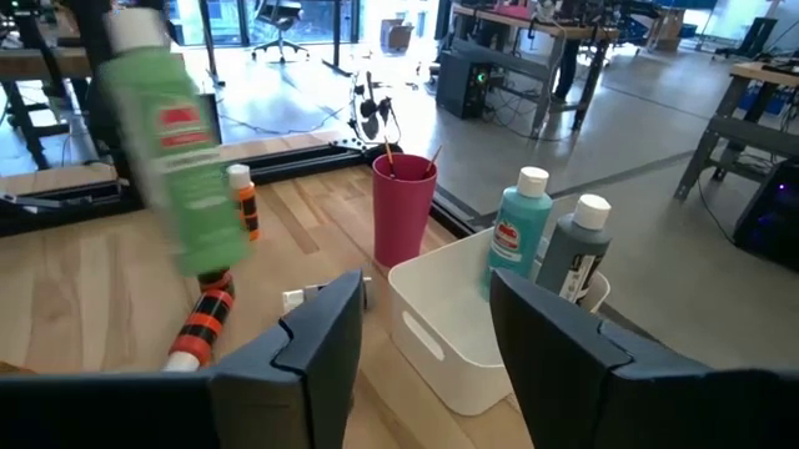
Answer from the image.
In gripper-forward terms, how far away is the orange bottle at <242, 186> from the tips? Answer in centimeters. Return JSON. Answer: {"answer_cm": 38.9}
How far should the end effector advance along its axis to be level with the white cap at <592, 211>? Answer in centimeters. Return JSON. Answer: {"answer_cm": 23.9}
Do we move right or left to line up with the orange bottle at <242, 186>? Return JSON. Answer: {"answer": "left"}
Relative to where the hand is now, is the white cap at <592, 211> left or right? Return JSON. Answer: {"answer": "right"}
